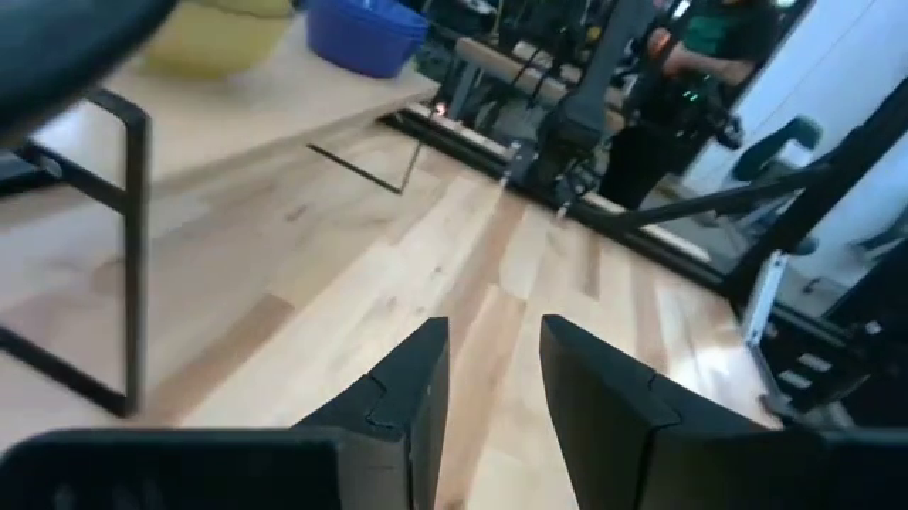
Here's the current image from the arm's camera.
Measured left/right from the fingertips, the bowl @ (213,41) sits 147 millimeters to the left.
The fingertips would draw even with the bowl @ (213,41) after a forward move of 183 millimeters.
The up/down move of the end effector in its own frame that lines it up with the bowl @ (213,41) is 83 millimeters up.
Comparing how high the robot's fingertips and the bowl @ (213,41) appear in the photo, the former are lower.
